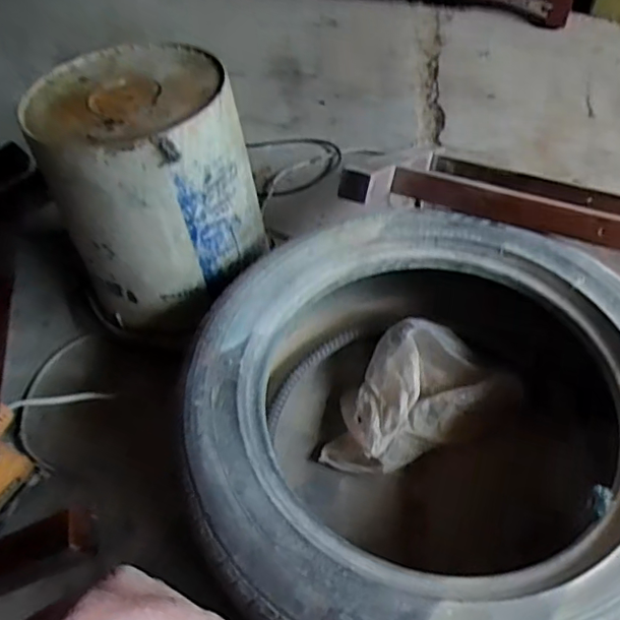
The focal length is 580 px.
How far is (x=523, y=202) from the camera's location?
0.770 meters

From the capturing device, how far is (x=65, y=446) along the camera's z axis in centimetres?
83.9

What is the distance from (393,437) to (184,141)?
1.476 feet

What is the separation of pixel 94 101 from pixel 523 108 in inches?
35.50

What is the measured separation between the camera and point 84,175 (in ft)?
2.210

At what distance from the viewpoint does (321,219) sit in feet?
3.643

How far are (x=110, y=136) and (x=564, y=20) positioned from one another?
50.37 inches

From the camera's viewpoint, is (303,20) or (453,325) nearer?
(453,325)

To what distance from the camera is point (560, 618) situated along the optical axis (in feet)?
1.628

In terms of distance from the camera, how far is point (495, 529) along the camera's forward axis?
740mm

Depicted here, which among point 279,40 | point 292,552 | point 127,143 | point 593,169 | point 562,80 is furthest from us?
point 279,40

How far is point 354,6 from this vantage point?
59.34 inches

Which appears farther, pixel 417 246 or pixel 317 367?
pixel 317 367

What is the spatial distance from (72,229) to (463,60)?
1033mm

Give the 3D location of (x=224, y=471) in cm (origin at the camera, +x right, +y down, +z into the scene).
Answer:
(-8.6, 16.1, 58.5)

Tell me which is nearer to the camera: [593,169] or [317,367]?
[317,367]

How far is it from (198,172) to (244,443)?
32.6 centimetres

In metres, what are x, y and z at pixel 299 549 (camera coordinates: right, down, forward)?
(-0.010, 0.221, 0.541)

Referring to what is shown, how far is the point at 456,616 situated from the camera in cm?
50.6

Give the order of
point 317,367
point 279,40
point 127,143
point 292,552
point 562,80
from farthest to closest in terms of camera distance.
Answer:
point 279,40
point 562,80
point 317,367
point 127,143
point 292,552

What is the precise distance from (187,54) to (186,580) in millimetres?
647

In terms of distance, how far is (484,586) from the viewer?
1.755 feet

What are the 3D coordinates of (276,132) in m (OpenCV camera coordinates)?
(-0.069, -0.370, 1.220)
